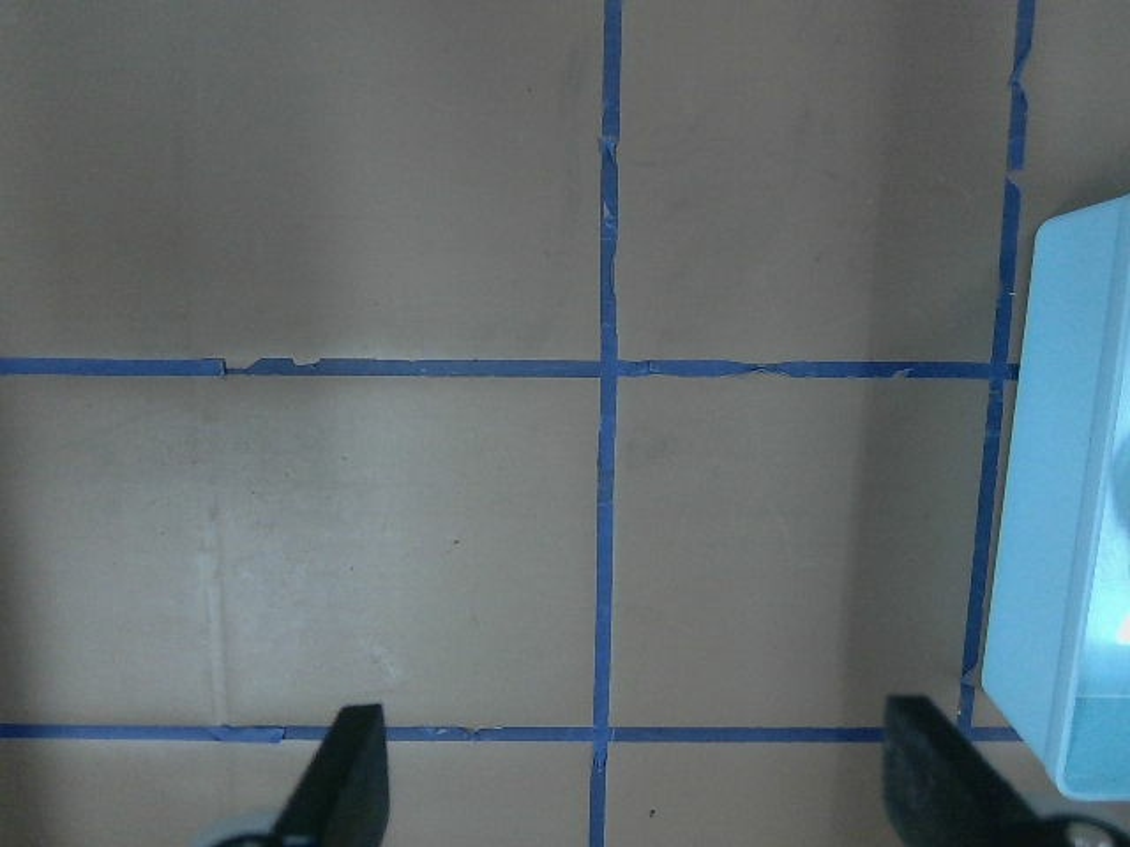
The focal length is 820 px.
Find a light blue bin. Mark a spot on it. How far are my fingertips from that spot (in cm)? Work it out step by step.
Where the fingertips would meet: at (628, 719), depth ≈ 16.0 cm
Light blue bin: at (1056, 652), depth ≈ 43.9 cm
Ahead = object depth − fingertip depth = 43.9 − 16.0 = 27.9 cm
Right of the fingertips ≈ 25.0 cm
Down from the fingertips ≈ 6.5 cm
Distance = √(ahead² + right² + down²) = √(27.9² + 25.0² + 6.5²) = 38.0 cm
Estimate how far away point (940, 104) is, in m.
0.47
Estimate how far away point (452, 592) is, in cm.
52.2
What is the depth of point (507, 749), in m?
0.54
